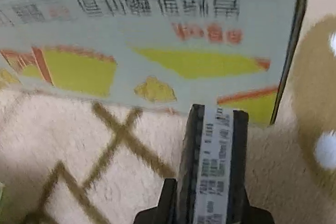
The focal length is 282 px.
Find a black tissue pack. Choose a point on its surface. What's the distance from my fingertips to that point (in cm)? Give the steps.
Where the fingertips would meet: at (205, 192), depth ~ 12.9 cm
Black tissue pack: at (211, 200), depth ~ 7.9 cm
Ahead = object depth - fingertip depth = 7.9 - 12.9 = -5.0 cm
Right of the fingertips ~ 0.1 cm
Down from the fingertips ~ -1.2 cm
Straight-line distance = sqrt(ahead**2 + right**2 + down**2) = sqrt((-5.0)**2 + 0.1**2 + (-1.2)**2) = 5.1 cm
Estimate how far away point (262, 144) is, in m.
0.16
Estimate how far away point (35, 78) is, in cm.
16.5
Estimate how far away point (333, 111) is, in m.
0.16
